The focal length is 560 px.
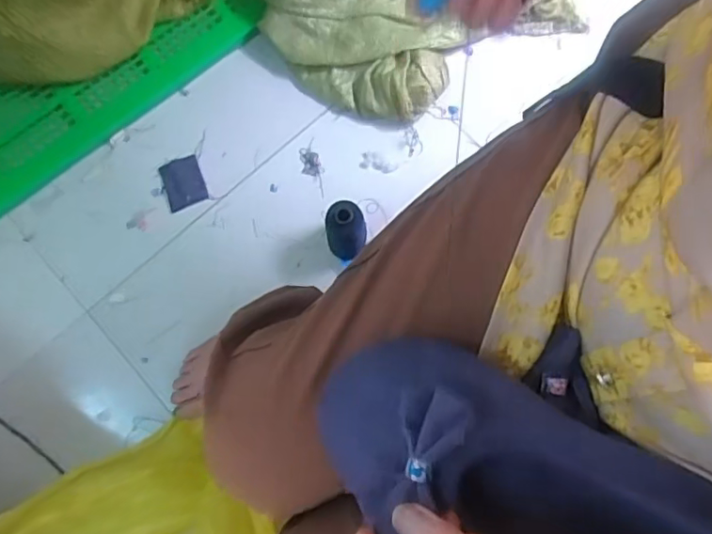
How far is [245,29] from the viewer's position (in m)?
0.903

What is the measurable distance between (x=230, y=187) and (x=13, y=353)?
1.276 ft

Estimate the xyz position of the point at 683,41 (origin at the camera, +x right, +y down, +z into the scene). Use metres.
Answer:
(0.154, -0.106, 0.261)

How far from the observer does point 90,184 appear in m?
0.881

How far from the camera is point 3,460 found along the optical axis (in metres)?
0.786

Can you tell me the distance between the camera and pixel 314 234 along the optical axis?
85.7 centimetres

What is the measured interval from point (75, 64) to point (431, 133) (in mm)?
546

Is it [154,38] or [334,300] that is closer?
[334,300]

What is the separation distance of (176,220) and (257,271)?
0.147m

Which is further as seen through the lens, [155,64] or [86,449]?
[155,64]

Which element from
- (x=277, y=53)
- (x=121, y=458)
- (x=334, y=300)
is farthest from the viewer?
(x=277, y=53)

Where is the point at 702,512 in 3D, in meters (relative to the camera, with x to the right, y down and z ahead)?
(0.161, 0.114, 0.259)

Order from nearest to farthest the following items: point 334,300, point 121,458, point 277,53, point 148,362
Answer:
point 334,300 → point 121,458 → point 148,362 → point 277,53

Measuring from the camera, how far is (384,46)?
2.860ft

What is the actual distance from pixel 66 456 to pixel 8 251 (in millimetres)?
311

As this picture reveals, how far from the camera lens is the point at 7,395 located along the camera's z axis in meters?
0.805

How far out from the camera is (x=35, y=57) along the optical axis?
0.833m

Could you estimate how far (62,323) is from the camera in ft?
2.703

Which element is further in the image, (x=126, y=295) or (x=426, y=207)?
(x=126, y=295)

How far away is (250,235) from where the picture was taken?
86.4 cm

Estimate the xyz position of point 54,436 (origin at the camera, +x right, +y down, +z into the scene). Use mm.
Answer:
(-421, 237, 794)

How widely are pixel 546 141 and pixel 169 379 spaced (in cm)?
63.9

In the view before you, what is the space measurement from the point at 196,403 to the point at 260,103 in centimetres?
47.0
